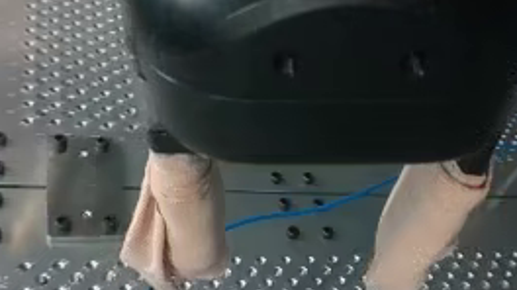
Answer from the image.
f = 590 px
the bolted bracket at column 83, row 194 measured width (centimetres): 5.0
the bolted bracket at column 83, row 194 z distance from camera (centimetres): 42.5
